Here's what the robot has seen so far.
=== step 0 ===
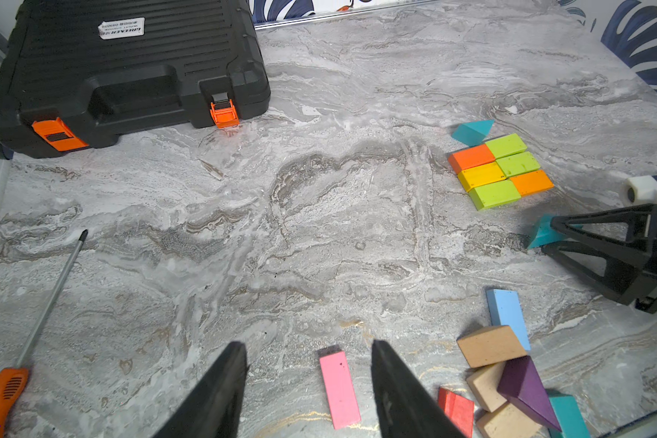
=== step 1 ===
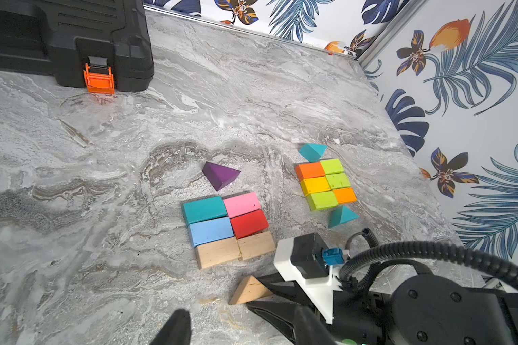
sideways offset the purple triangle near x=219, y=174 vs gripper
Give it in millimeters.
left 39 mm
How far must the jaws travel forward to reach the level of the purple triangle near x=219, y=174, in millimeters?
about 278 mm
